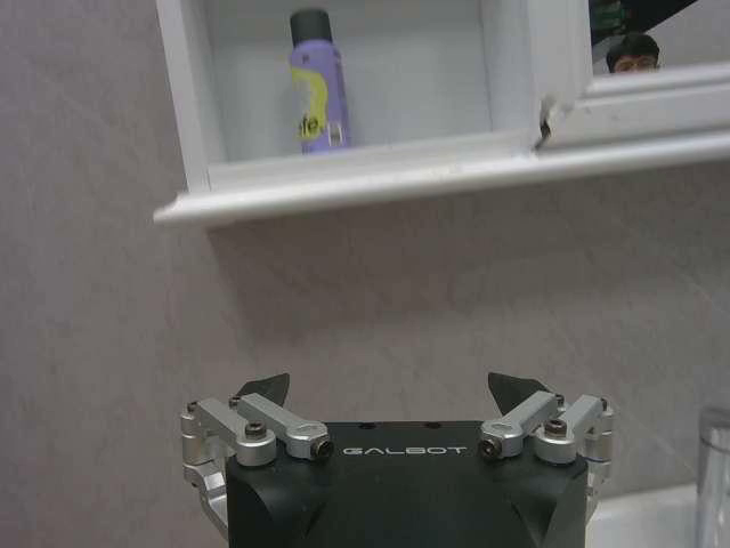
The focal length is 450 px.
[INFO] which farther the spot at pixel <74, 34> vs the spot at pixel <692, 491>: the spot at pixel <692, 491>
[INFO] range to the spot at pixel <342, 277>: 0.437 m
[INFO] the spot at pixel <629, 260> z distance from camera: 0.458 m
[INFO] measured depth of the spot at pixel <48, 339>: 0.423 m
